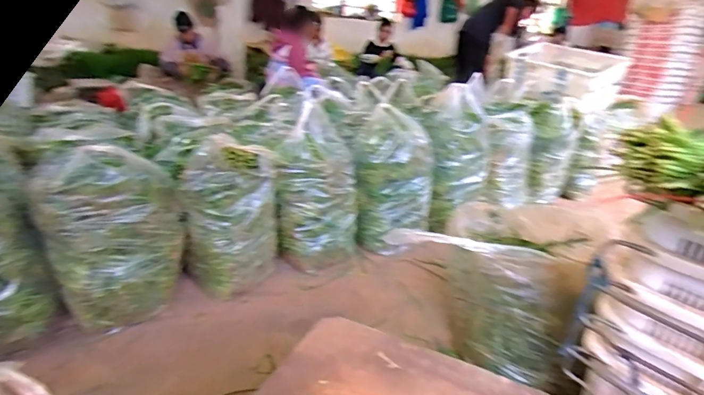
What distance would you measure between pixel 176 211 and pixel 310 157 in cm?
45.2

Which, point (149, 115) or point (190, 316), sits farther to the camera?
point (149, 115)

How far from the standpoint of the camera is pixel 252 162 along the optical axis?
4.128ft

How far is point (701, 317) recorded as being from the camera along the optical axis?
2.005ft

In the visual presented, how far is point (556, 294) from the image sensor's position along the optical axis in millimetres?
999

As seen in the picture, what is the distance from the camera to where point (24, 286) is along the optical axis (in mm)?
1026

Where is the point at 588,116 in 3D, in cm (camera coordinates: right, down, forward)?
(119.3, -41.2, 205.1)

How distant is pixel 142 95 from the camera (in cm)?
181.3

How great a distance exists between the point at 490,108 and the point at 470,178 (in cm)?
51.7

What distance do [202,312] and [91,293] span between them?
0.310 meters

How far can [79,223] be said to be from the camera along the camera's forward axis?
1039 mm

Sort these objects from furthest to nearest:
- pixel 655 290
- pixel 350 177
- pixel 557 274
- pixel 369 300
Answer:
pixel 350 177
pixel 369 300
pixel 557 274
pixel 655 290

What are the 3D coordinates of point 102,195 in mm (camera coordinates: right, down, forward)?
(-642, -6, 1045)

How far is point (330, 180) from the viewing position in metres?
1.419

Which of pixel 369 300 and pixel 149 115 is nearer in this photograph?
pixel 369 300

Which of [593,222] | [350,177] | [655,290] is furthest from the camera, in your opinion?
[350,177]

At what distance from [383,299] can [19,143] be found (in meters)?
1.274

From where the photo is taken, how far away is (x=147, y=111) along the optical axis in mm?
1581

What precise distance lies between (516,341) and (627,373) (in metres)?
0.354

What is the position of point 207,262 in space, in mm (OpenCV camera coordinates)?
(-463, 207, 1301)

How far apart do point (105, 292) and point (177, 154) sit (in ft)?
1.397

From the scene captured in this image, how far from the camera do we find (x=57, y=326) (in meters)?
1.102
